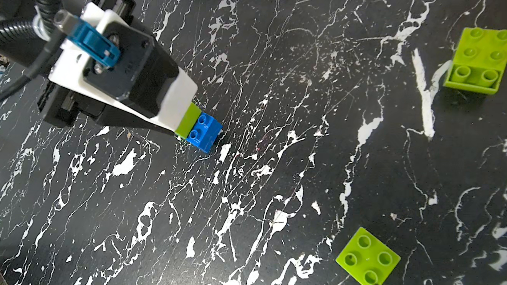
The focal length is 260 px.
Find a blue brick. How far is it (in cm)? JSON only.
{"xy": [202, 136], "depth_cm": 25.7}
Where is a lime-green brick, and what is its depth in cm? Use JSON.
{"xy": [366, 257], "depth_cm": 18.8}
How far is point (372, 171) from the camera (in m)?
0.222
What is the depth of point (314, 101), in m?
0.261
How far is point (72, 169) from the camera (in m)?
0.383
